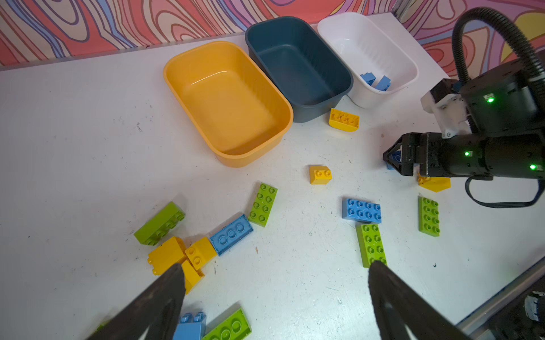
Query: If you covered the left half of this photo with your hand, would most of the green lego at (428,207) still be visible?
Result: Yes.
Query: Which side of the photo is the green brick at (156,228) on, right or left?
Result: Left.
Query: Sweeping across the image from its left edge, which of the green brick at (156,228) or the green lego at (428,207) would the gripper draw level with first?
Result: The green brick.
